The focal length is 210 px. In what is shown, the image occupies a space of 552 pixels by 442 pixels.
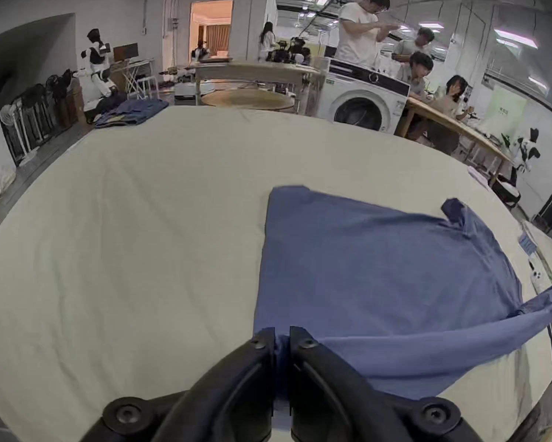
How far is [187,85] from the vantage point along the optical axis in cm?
277.6

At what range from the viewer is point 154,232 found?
0.29m

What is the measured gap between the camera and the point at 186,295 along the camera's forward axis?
231 millimetres

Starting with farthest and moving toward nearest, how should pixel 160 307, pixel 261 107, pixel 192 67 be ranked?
pixel 261 107, pixel 192 67, pixel 160 307

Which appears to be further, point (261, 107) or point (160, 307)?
point (261, 107)

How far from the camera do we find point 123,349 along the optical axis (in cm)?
16.9

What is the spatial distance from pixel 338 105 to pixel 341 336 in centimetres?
136.1

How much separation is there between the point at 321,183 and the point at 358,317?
0.929ft

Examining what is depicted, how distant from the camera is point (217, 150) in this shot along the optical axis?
49.1 centimetres

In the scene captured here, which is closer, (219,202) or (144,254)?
(144,254)

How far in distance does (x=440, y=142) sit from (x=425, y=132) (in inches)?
8.36

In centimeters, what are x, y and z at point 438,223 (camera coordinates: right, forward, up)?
(36.3, 38.1, 0.0)

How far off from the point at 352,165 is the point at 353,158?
0.06 meters

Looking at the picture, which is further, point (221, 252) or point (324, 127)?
point (324, 127)

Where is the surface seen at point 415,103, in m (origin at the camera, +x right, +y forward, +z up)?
(0.967, 1.120, 0.845)

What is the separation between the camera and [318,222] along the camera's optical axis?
342 mm

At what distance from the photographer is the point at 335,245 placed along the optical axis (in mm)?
315

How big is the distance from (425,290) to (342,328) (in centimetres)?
17.2

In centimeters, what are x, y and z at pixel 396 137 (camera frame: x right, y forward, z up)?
(57.3, 85.4, 40.7)

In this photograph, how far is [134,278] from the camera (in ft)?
0.76

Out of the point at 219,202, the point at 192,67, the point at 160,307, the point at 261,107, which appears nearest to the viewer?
the point at 160,307

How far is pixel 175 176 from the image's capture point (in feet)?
1.29

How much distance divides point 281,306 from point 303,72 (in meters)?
1.38
